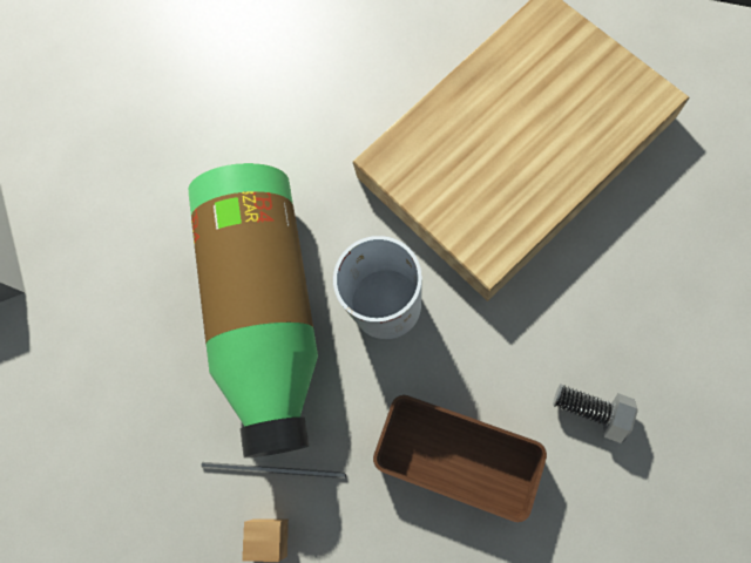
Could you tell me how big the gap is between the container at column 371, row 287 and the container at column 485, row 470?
about 3.0 cm
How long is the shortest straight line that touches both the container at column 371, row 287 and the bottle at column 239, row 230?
about 1.7 cm
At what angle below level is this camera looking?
about 74°
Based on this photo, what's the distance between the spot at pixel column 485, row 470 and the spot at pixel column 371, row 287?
about 10.5 cm
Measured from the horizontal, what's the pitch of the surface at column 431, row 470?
about 0°
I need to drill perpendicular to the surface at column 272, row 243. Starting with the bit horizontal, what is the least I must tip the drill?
about 50°
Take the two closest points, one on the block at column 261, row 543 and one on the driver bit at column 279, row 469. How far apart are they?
about 2.1 cm
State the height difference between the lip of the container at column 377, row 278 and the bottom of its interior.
about 4.5 cm
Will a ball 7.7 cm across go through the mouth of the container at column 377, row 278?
no
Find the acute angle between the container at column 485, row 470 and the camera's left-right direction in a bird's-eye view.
about 20°
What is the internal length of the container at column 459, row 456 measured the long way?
about 7.0 cm
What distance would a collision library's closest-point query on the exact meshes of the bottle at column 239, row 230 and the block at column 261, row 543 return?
about 2.8 cm
